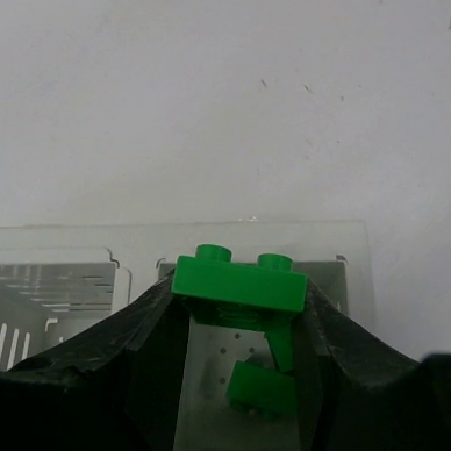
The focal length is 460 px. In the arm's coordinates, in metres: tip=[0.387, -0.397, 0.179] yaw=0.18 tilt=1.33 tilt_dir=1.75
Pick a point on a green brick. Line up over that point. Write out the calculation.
Green brick: pixel (237, 280)
Spot straight below the gripper: (239, 285)
Offset right in the image: about 0.001 m
Offset up in the image: about -0.011 m
Image right, in the arm's axes = (cos(yaw), sin(yaw)) = (cos(0.18), sin(0.18)) = (0.984, 0.179)
Image up, in the arm's axes = (-sin(yaw), cos(yaw)) = (-0.179, 0.984)
Move = offset right * image right + offset up * image up = 0.001 * (0.984, 0.179) + (-0.011) * (-0.179, 0.984) = (0.003, -0.011) m
Target = tip + move = (0.387, -0.397) + (0.003, -0.011) = (0.390, -0.408) m
Length of the move = sqrt(0.003^2 + (-0.011)^2) = 0.011 m
Lined up before the move (within 0.02 m)? 0.011 < 0.02, so yes
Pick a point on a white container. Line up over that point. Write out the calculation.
White container: pixel (351, 288)
Spot straight below the gripper: (239, 285)
Offset right in the image: about 0.043 m
Offset up in the image: about 0.008 m
Image right, in the arm's axes = (cos(yaw), sin(yaw)) = (cos(0.18), sin(0.18)) = (0.984, 0.179)
Image up, in the arm's axes = (-sin(yaw), cos(yaw)) = (-0.179, 0.984)
Move = offset right * image right + offset up * image up = 0.043 * (0.984, 0.179) + 0.008 * (-0.179, 0.984) = (0.041, 0.016) m
Target = tip + move = (0.387, -0.397) + (0.041, 0.016) = (0.428, -0.381) m
Length of the move = sqrt(0.041^2 + 0.016^2) = 0.044 m
Lined up before the move (within 0.02 m)? 0.044 >= 0.02, so no
